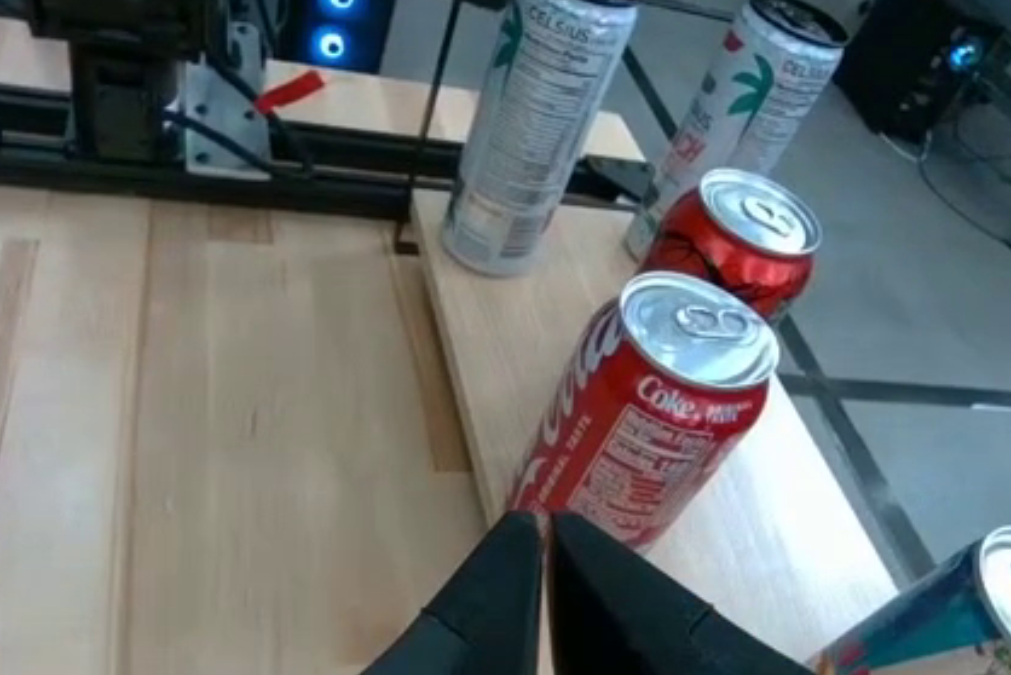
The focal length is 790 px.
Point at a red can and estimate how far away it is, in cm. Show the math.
Position in the image: (656, 410)
Edge pixels: (564, 376), (726, 451)
Apparent span = sqrt((726 - 564)**2 + (451 - 376)**2) = 179 px
Actual span ~ 5.9 cm
Depth = focal length * actual span / apparent span = 790 * 5.9 / 179 = 26.0 cm
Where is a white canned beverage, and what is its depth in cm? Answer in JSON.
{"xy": [569, 25], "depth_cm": 33.9}
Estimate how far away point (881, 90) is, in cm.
310.0
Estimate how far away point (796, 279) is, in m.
0.32
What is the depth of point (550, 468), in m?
0.29
